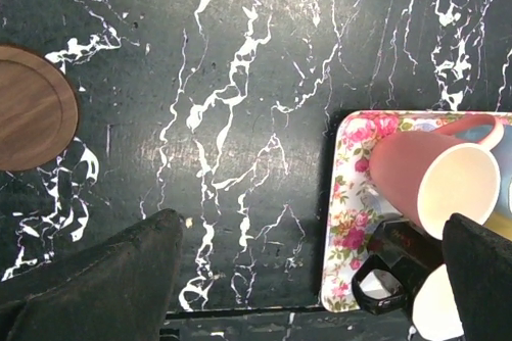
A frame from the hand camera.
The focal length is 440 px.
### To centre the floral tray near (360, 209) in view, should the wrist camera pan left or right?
Right.

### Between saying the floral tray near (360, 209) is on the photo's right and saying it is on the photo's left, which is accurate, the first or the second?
The first.

